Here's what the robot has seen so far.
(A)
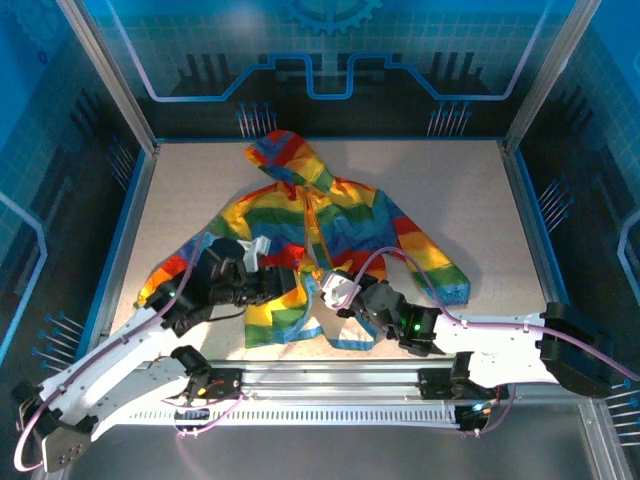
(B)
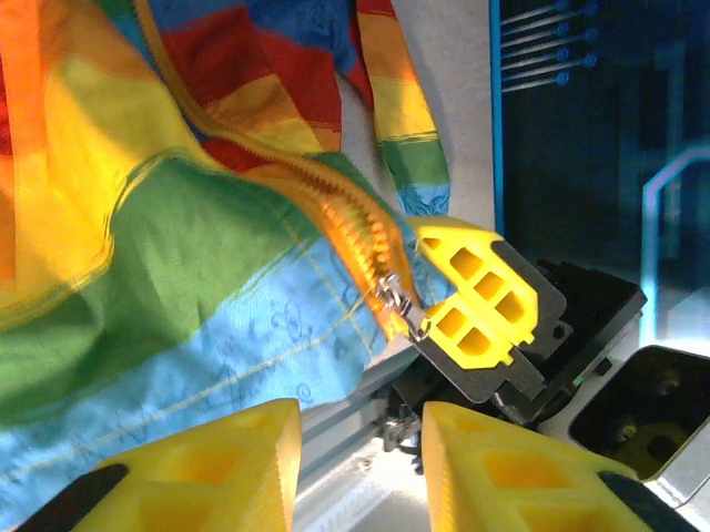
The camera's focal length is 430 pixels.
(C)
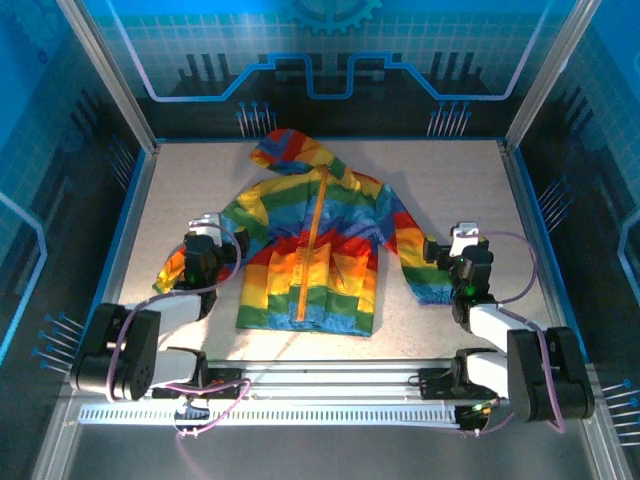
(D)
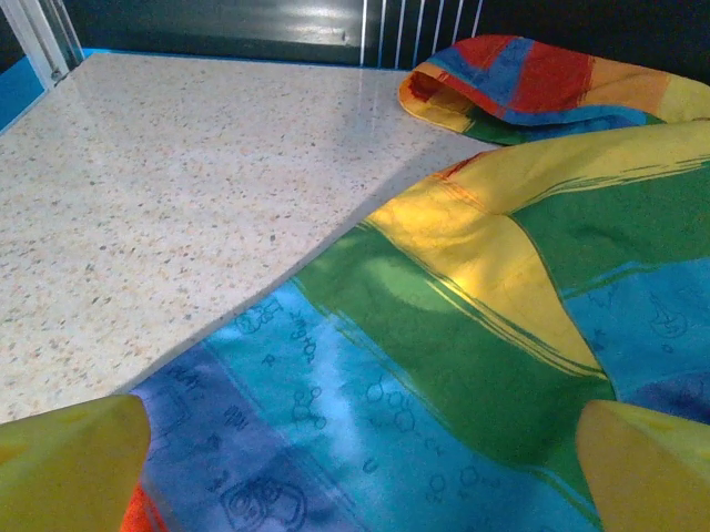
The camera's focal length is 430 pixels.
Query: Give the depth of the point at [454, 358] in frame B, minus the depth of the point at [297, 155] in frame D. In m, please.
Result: -0.165 meters
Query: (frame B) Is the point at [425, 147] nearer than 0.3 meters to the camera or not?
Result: no
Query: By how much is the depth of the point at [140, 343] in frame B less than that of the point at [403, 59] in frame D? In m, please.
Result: 0.268 meters
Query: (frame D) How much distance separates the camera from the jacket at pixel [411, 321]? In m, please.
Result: 0.214 meters
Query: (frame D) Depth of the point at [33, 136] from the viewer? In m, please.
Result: 0.327 meters
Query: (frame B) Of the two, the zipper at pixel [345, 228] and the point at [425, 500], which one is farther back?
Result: the point at [425, 500]
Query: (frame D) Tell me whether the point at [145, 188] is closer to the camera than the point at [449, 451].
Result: no
